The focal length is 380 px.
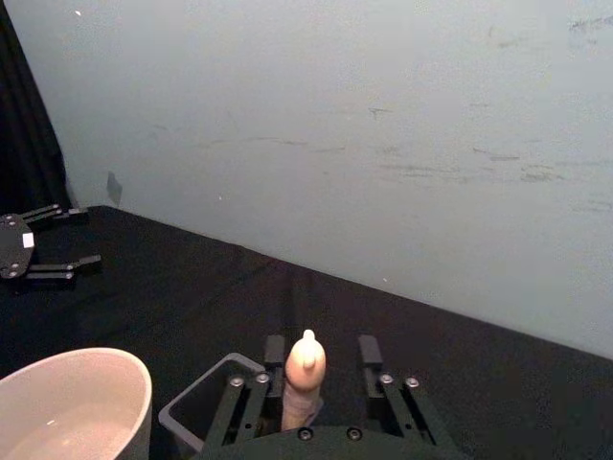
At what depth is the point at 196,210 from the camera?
0.65 metres

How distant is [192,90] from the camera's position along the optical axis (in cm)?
54.9

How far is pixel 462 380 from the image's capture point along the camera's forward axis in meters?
0.34

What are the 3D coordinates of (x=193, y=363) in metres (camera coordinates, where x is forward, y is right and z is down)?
(0.379, -0.111, 0.134)

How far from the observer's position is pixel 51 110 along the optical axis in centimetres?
82.9

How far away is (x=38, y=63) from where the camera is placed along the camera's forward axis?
0.78 metres

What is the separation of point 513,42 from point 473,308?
267mm

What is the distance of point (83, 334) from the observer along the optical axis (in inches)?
16.90

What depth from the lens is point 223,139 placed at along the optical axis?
550 millimetres

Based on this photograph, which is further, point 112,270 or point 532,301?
point 112,270

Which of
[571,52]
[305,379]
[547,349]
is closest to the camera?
[305,379]

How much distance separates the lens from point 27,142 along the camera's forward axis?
830mm

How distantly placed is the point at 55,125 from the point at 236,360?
2.890 ft

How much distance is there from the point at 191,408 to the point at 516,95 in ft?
1.13

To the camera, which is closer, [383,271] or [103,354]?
[103,354]

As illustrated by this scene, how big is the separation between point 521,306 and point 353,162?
0.24m

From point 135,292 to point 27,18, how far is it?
25.15 inches

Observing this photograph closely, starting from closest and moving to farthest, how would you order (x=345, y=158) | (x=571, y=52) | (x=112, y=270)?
(x=571, y=52) < (x=345, y=158) < (x=112, y=270)

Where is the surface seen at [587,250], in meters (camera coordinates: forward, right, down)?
(0.336, 0.255, 0.018)

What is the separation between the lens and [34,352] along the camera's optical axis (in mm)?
408

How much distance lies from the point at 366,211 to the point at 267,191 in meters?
0.15

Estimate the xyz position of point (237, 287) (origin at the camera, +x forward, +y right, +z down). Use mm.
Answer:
(499, -89, 76)
